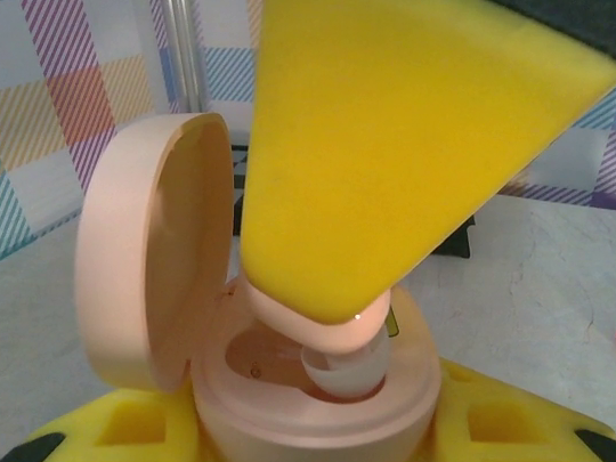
Please report the distance between the lens and the spot at (31, 79). Tell me briefly.

Depth: 0.525m.

So which is further, the small glossy pale pink earbud near (341, 341) or the spot at (16, 432)? Answer in a sentence.

That's the spot at (16, 432).

camera-to-spot at (189, 105) minus camera-to-spot at (508, 304)? Tell me briefly.

About 0.375m further away.

depth from camera for the spot at (383, 74)
Tell me briefly.

Close to 0.040m.

Estimate depth: the spot at (16, 411). Tell me briefly.

Around 0.327m.

How much distance separates the camera from the spot at (586, 358)? Answer in a sentence.

It's roughly 0.345m from the lens.

Not the pixel distance, the real one: how far is the spot at (383, 74) from the small glossy pale pink earbud near (341, 341)? Tell me briefly.

Roughly 0.034m in a straight line.

